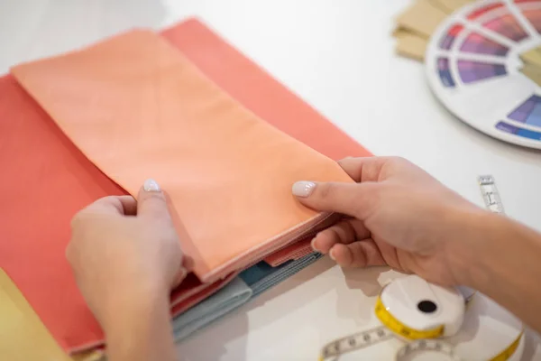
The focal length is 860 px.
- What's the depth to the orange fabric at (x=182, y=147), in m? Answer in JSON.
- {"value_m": 0.614}
